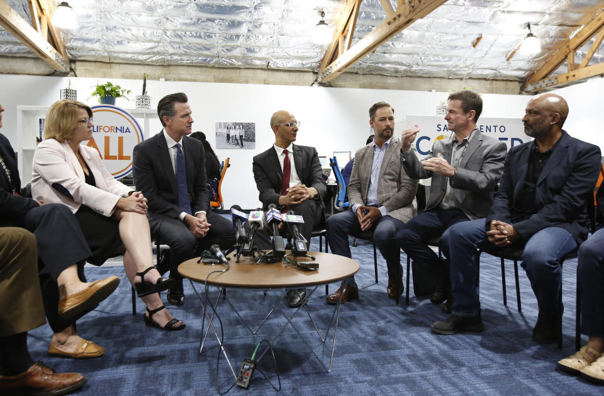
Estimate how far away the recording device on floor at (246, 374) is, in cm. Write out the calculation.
Edge pixels: (250, 359), (240, 388)
True size across the line of sight ~ 11.8 cm
Size in the image = sqrt((250 - 240)**2 + (388 - 359)**2) = 31 px
Focal length ~ 400 px
Depth = focal length * true size / size in the image = 400 * 11.8 / 31 = 152.3 cm
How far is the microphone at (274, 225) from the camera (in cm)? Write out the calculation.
Edge pixels: (272, 204), (278, 259)
True size across the line of sight ~ 27.2 cm
Size in the image = sqrt((278 - 272)**2 + (259 - 204)**2) = 55 px
Depth = focal length * true size / size in the image = 400 * 27.2 / 55 = 197.8 cm
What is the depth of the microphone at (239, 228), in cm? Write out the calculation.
Edge pixels: (235, 205), (242, 244)
True size across the line of sight ~ 19.4 cm
Size in the image = sqrt((242 - 235)**2 + (244 - 205)**2) = 40 px
Depth = focal length * true size / size in the image = 400 * 19.4 / 40 = 194.0 cm
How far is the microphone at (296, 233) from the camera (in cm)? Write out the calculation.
Edge pixels: (290, 210), (304, 256)
True size across the line of sight ~ 23.1 cm
Size in the image = sqrt((304 - 290)**2 + (256 - 210)**2) = 48 px
Depth = focal length * true size / size in the image = 400 * 23.1 / 48 = 192.5 cm
